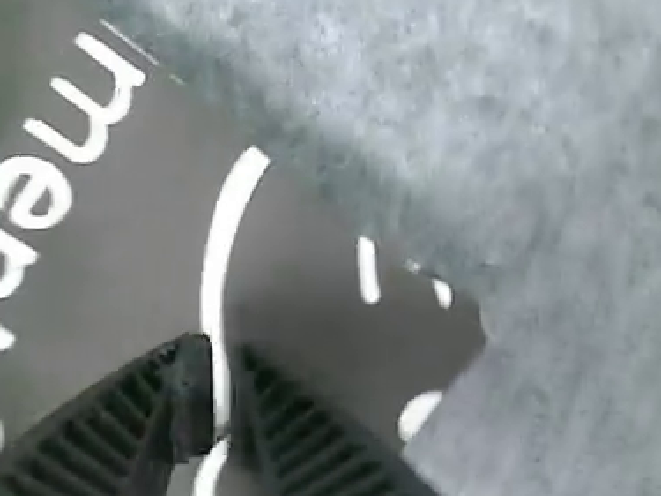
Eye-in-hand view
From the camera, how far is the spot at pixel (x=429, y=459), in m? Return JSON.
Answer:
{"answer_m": 0.165}
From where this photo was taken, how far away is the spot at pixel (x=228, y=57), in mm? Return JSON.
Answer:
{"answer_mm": 148}
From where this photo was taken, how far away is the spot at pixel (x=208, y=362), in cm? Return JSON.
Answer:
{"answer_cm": 12.7}
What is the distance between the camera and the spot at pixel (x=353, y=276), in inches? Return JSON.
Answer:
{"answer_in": 5.3}
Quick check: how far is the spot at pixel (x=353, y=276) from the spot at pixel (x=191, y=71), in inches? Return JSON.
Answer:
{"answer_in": 2.0}
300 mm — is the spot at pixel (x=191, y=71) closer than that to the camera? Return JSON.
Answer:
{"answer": true}
